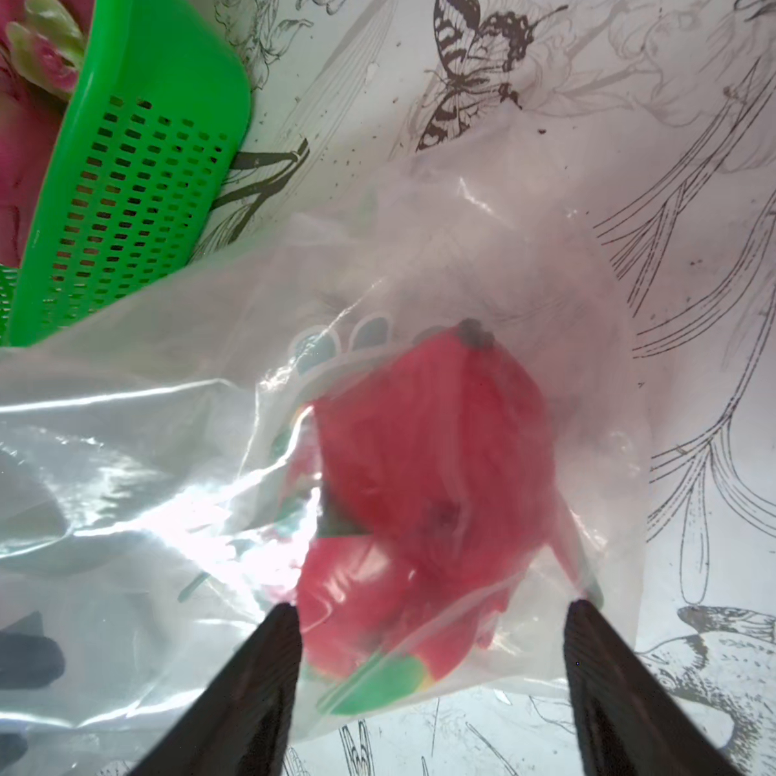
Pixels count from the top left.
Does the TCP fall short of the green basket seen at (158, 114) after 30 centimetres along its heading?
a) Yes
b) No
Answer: b
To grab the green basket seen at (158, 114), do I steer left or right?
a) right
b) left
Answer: b
